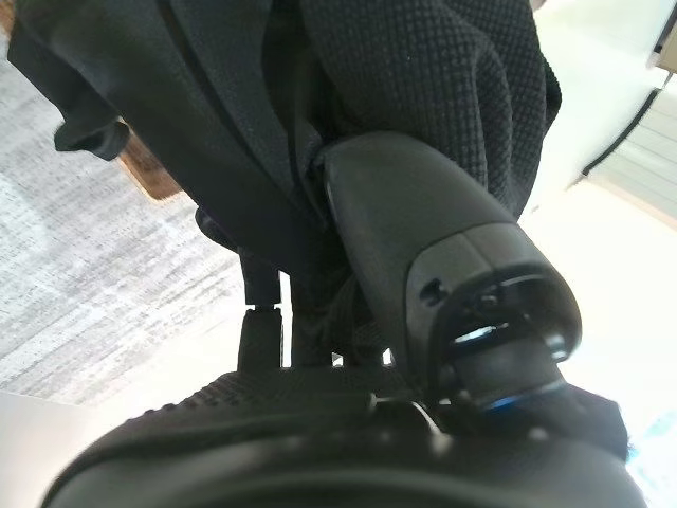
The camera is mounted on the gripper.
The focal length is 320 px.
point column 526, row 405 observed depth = 0.05 meters
